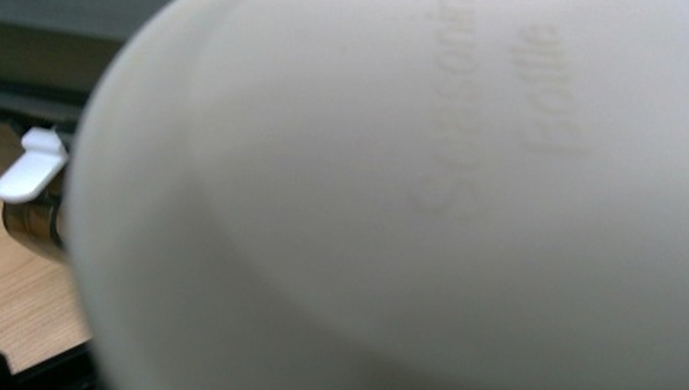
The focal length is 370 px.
[request] What's the depth to the spot at (14, 344)? Tell me briefly.
[reply] The camera sees the spot at (14, 344) at a depth of 18.7 cm.
[request] What is the distance between the camera and the spot at (0, 298)? Tell me briefly.
[reply] Seen from the camera, the spot at (0, 298) lies at a depth of 19.7 cm.
[request] How far does the spot at (52, 316) lie from the point of view of this shot? Tell me briefly.
[reply] The spot at (52, 316) sits 19.7 cm from the camera.
